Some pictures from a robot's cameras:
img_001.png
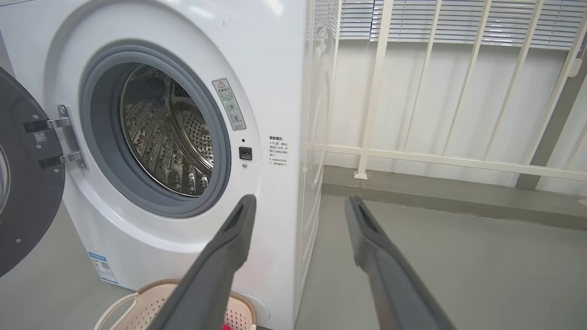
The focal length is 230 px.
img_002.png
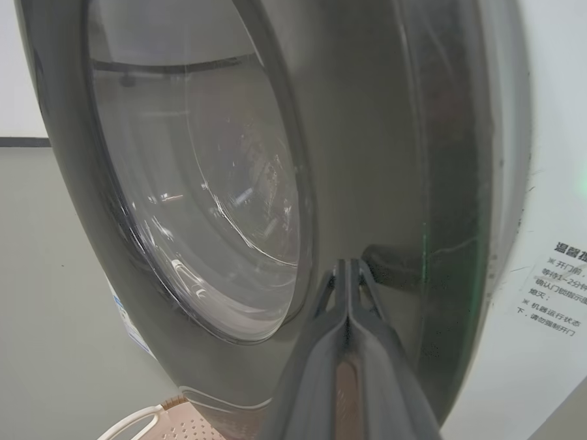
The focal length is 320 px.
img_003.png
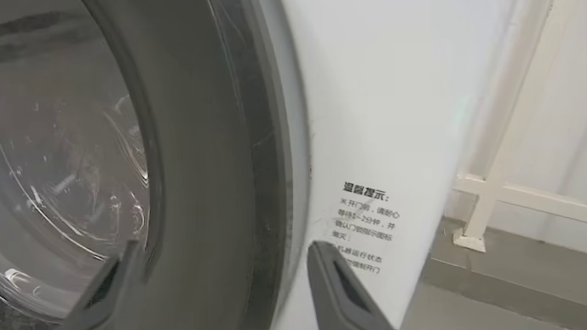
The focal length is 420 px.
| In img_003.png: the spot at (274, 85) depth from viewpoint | 181 millimeters |
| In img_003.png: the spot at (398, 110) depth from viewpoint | 206 millimeters |
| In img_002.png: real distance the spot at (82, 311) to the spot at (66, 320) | 32 millimeters |
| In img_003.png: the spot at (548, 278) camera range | 1073 millimeters |
